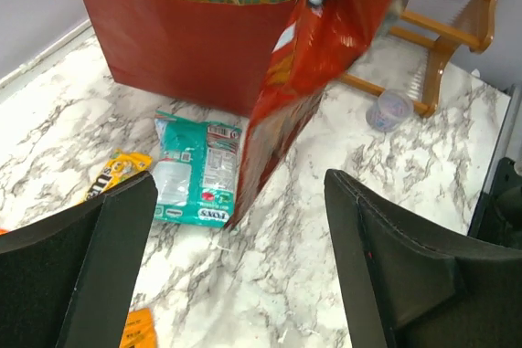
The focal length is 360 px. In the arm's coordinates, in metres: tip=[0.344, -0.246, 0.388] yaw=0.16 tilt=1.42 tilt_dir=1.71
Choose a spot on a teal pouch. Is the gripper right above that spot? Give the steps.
Teal pouch: at (195, 170)
Where the gripper would land: (209, 293)
Error right in the image: about -0.031 m
Error up in the image: about 0.153 m
Image right, in the arm's axes = (cos(yaw), sin(yaw)) = (cos(0.16), sin(0.16)) = (0.987, 0.159)
Image up, in the arm's axes = (-sin(yaw), cos(yaw)) = (-0.159, 0.987)
Move = error right * image right + error up * image up = -0.031 * (0.987, 0.159) + 0.153 * (-0.159, 0.987) = (-0.055, 0.146) m
New position = tip + move = (0.344, -0.246) + (-0.055, 0.146) = (0.289, -0.100) m
Distance to move = sqrt((-0.055)^2 + 0.146^2) = 0.156 m
Lined up (within 0.02 m)? 0.156 >= 0.02, so no
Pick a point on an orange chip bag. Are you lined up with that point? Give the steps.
Orange chip bag: at (339, 15)
Where the gripper would land: (209, 293)
Error right in the image: about 0.057 m
Error up in the image: about 0.110 m
Image right, in the arm's axes = (cos(yaw), sin(yaw)) = (cos(0.16), sin(0.16)) = (0.987, 0.159)
Image up, in the arm's axes = (-sin(yaw), cos(yaw)) = (-0.159, 0.987)
Move = error right * image right + error up * image up = 0.057 * (0.987, 0.159) + 0.110 * (-0.159, 0.987) = (0.039, 0.118) m
New position = tip + move = (0.344, -0.246) + (0.039, 0.118) = (0.383, -0.128) m
Distance to move = sqrt(0.039^2 + 0.118^2) = 0.124 m
Lined up (within 0.02 m)? 0.124 >= 0.02, so no
